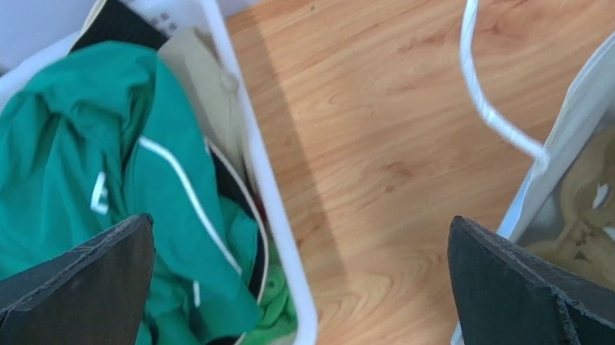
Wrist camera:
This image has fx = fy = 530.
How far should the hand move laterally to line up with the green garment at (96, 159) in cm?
13.8 cm to the left

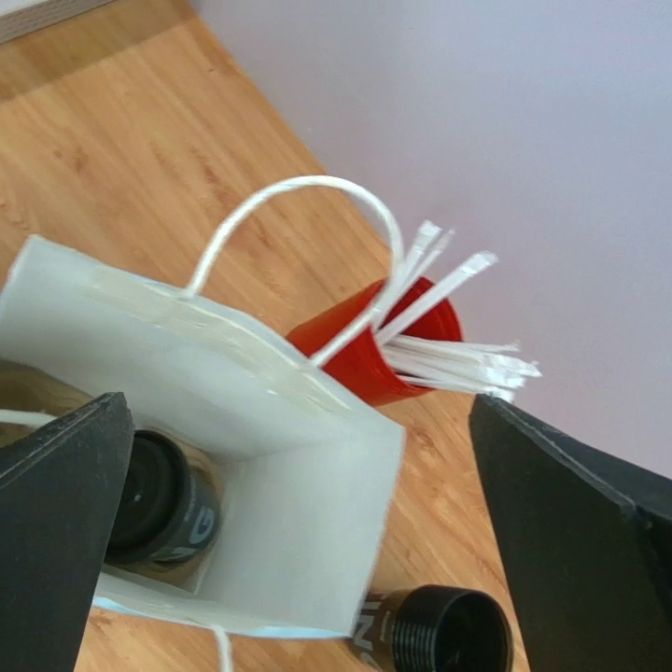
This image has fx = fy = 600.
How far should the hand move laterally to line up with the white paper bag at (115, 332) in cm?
10.8 cm to the left

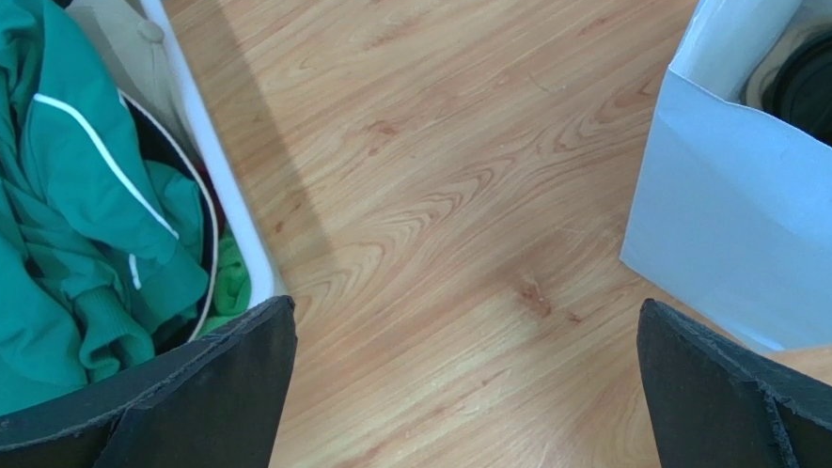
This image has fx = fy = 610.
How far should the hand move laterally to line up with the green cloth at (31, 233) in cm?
25.1 cm to the left

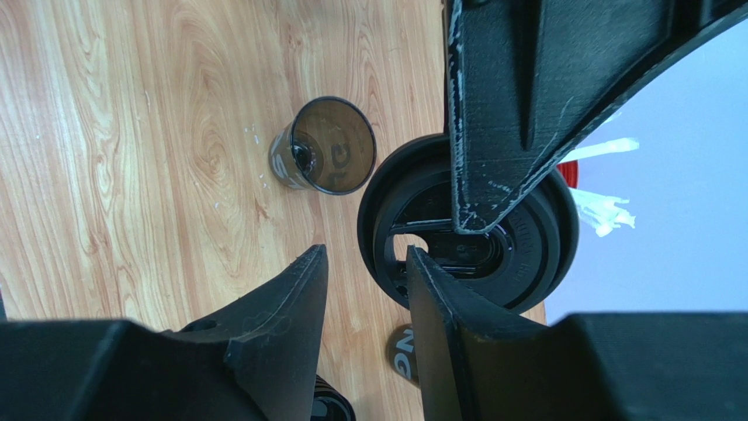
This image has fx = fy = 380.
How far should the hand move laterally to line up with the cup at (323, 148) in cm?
5.1 cm to the left

